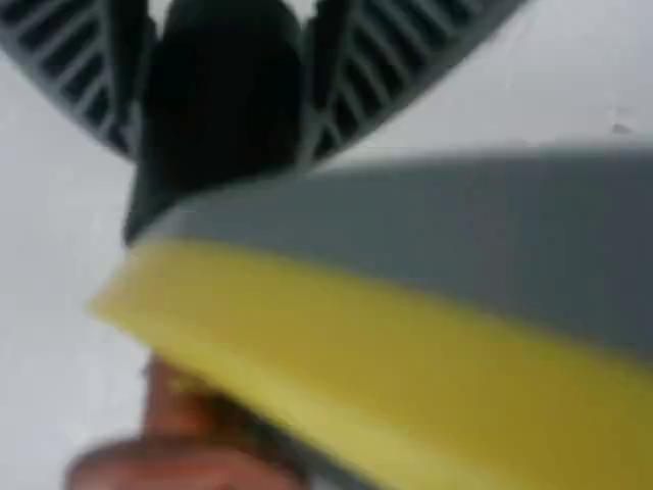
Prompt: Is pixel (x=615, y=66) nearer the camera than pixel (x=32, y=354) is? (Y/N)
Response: N

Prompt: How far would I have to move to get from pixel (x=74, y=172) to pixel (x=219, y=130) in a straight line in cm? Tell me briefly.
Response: Roughly 24.0 centimeters in a straight line.

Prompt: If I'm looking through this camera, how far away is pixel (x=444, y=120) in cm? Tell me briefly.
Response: Somewhere near 33.6 centimeters.

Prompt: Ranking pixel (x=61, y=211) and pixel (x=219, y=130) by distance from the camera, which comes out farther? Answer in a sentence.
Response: I think pixel (x=61, y=211).

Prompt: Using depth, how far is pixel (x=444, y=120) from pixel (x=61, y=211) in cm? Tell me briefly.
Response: Close to 25.4 centimeters.

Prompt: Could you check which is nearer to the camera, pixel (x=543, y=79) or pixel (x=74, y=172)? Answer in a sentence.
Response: Pixel (x=74, y=172) is nearer the lens.

